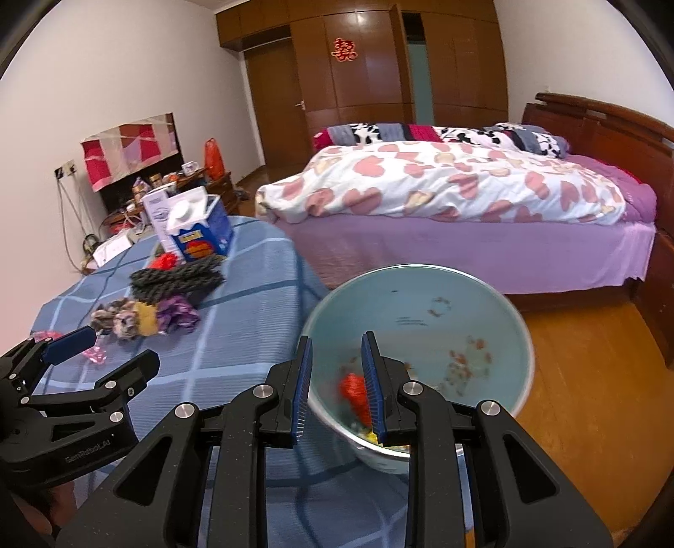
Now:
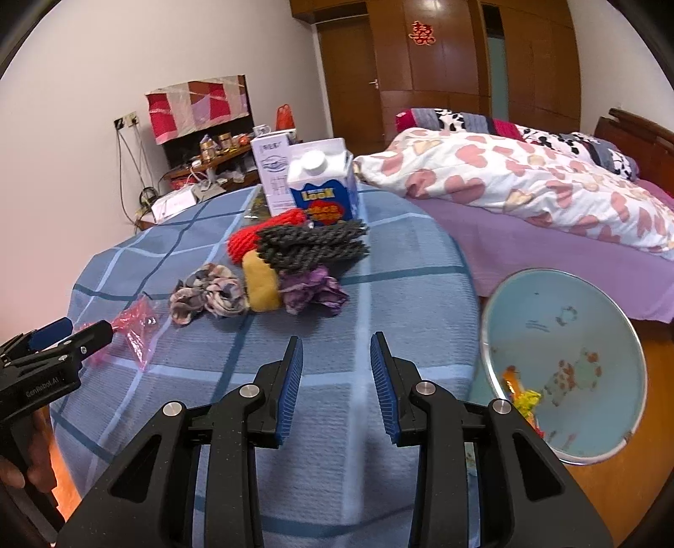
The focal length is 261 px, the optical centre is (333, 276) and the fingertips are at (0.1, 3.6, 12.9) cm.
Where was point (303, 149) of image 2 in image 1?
[176, 201]
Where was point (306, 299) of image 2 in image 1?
[166, 322]
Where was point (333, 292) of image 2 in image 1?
[186, 314]
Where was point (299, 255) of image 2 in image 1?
[152, 291]
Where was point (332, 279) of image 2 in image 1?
[183, 305]
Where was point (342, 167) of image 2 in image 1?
[203, 211]
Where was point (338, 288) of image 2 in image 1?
[190, 311]
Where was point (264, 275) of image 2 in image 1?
[149, 307]
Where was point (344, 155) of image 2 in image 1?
[206, 200]
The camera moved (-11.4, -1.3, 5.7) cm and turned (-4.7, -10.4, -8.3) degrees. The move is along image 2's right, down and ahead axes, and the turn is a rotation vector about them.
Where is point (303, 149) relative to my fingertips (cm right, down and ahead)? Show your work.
Same point in image 1: (176, 201)
Lens distortion: too large to triangulate
Depth ≈ 29.0 cm
Right of the camera ≈ -3.7 cm
Down from the camera ≈ -15.5 cm
Offset = (right, down, depth) - fingertips = (-3.7, -15.5, 29.0) - (0.1, 3.6, 12.9) = (-3.8, -19.1, 16.1) cm
Between the fingers? no
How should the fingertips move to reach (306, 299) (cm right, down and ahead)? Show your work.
Same point in image 1: (166, 322)
Lens distortion: too large to triangulate
Depth ≈ 20.6 cm
Right of the camera = (x - centre x) · depth / focal length = (306 - 333) · 20.6 / 261 = -2.1 cm
Down from the camera = (y - centre y) · depth / focal length = (299 - 276) · 20.6 / 261 = 1.8 cm
Offset = (right, down, depth) - fingertips = (-2.1, 1.8, 20.6) - (0.1, 3.6, 12.9) = (-2.2, -1.8, 7.7) cm
Between the fingers? no
